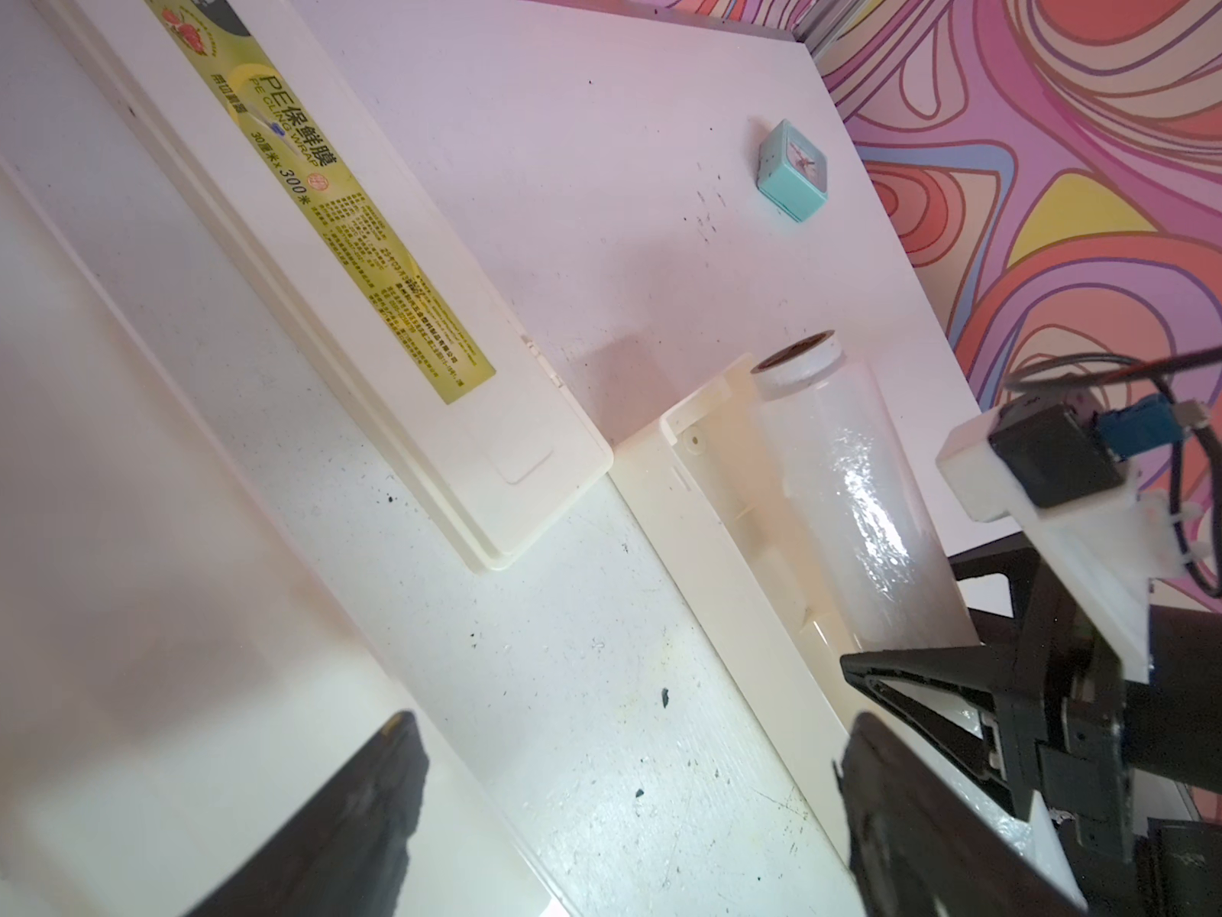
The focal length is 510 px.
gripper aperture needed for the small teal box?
76 millimeters.
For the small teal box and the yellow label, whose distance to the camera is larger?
The small teal box.
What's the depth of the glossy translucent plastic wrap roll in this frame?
237 millimeters.
